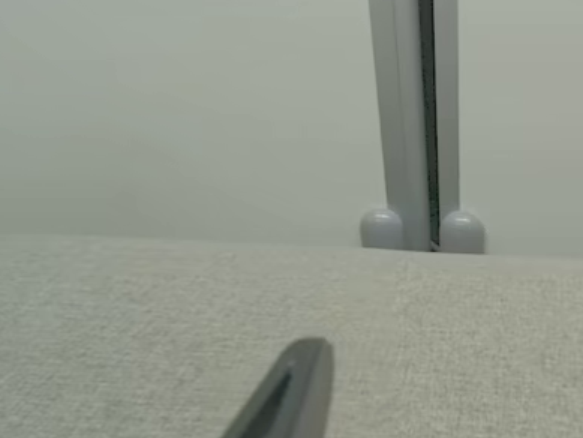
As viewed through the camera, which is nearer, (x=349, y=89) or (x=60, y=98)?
(x=349, y=89)

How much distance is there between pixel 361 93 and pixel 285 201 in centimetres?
12.4

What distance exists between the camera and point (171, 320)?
309 mm

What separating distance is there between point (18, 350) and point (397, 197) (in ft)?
1.28

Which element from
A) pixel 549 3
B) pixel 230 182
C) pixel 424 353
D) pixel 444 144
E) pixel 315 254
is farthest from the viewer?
pixel 230 182

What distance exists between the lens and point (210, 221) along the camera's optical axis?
70.7 centimetres

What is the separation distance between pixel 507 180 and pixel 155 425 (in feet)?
1.39

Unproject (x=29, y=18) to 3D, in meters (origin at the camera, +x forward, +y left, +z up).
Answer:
(0.675, 0.199, 0.155)

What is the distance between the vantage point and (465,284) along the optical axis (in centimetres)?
31.2

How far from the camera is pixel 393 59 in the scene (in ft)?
1.92

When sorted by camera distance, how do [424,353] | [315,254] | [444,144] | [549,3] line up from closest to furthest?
[424,353], [315,254], [549,3], [444,144]

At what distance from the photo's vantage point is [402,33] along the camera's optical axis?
1.896 ft

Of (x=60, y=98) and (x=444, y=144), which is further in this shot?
(x=60, y=98)

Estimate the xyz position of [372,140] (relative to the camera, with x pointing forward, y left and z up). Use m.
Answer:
(0.619, -0.067, 0.066)

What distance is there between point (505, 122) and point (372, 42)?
0.12 metres

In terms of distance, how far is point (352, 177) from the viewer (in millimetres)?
639

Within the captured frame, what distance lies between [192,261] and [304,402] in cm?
27.7

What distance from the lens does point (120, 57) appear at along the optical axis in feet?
2.17

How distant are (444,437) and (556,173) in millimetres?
408

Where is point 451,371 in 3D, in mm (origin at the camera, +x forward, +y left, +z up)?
(250, -55, -52)

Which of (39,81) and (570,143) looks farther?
(39,81)

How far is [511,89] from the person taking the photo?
56.0 centimetres

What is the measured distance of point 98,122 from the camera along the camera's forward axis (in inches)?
27.48
